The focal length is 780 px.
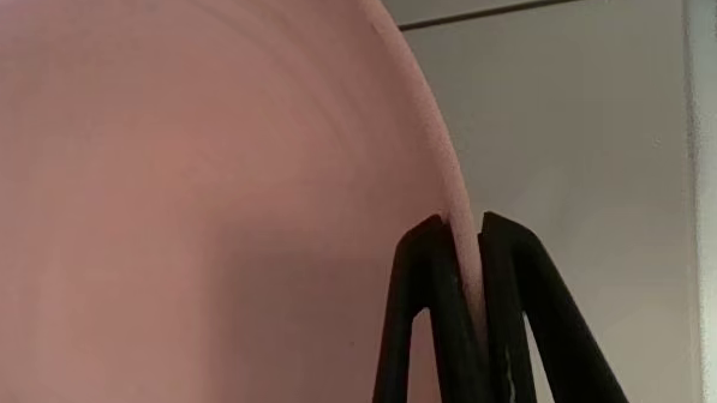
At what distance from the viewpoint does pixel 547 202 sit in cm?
35.7

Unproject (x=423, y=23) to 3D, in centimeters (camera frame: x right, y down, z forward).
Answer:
(3.1, -8.4, 38.4)

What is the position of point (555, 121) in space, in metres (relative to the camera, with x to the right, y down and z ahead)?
(0.088, -0.035, 0.352)

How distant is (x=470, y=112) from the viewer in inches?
14.64

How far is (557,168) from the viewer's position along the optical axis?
13.90 inches

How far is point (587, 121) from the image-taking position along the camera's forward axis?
34.3 centimetres

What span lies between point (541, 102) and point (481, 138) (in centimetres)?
3.3

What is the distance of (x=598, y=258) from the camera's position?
1.133 feet

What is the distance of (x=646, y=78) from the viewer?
1.075 ft

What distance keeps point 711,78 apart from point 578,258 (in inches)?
3.70

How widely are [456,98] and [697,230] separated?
0.125 meters

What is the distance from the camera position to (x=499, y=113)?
36.6cm

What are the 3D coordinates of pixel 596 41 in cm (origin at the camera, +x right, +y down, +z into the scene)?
(10.2, -6.8, 33.8)

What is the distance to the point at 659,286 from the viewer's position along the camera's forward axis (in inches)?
13.06

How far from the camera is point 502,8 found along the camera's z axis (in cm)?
36.2
